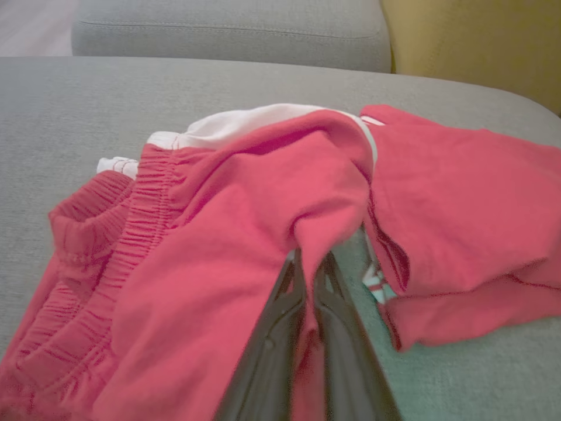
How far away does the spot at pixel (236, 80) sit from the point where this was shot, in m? Around 0.305 m.
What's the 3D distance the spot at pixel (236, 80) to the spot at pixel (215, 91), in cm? Close to 3.0 cm.
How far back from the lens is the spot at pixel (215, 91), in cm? I'd say 28.8 cm.
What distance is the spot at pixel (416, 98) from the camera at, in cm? It's 30.6 cm away.
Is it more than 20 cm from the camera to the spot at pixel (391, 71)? Yes.
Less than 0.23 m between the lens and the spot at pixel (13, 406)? Yes.
